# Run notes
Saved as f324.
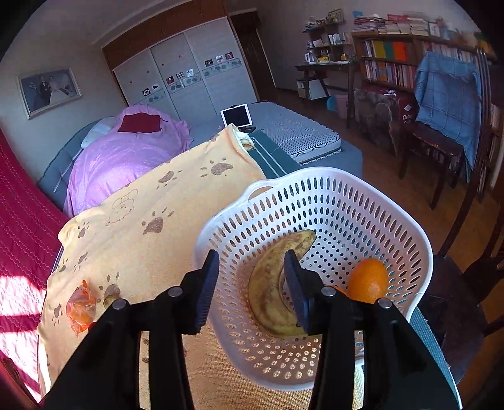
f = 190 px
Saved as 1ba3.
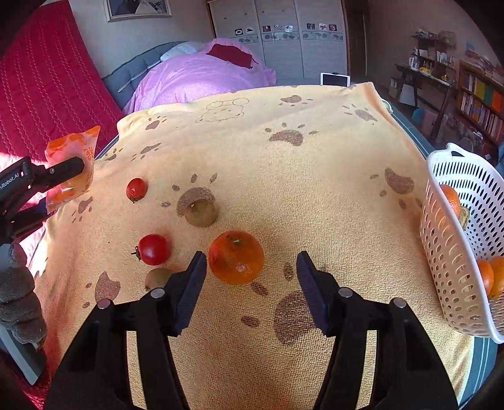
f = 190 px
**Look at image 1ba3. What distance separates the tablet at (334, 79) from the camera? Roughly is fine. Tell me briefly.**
The depth is 1046 mm.

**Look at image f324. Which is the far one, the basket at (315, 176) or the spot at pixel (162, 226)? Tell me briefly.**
The spot at pixel (162, 226) is farther.

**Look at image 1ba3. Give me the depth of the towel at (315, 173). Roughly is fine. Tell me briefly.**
The camera is 199 mm from the towel at (315, 173).

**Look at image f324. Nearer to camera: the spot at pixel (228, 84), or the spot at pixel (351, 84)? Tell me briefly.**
The spot at pixel (351, 84) is the nearer one.

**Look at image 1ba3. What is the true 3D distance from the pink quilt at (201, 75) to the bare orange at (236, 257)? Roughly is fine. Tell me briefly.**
It's about 1106 mm.

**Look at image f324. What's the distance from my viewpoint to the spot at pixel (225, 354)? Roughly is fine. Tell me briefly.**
That's 147 mm.

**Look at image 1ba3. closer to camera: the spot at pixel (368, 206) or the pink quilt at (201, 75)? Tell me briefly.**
The spot at pixel (368, 206), by the look of it.

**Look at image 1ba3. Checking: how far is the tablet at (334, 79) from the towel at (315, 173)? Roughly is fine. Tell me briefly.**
The distance is about 1315 mm.

